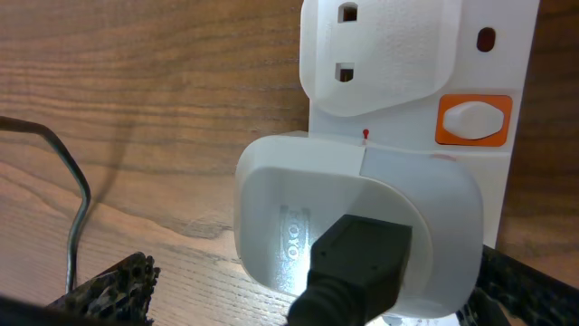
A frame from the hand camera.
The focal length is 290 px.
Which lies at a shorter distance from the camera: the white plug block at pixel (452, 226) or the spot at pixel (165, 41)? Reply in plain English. The white plug block at pixel (452, 226).
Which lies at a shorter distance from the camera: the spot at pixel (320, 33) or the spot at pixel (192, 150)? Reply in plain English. The spot at pixel (320, 33).
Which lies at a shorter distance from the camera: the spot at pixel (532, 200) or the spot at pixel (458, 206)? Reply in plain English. The spot at pixel (458, 206).
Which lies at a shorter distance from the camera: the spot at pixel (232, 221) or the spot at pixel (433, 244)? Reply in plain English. The spot at pixel (433, 244).
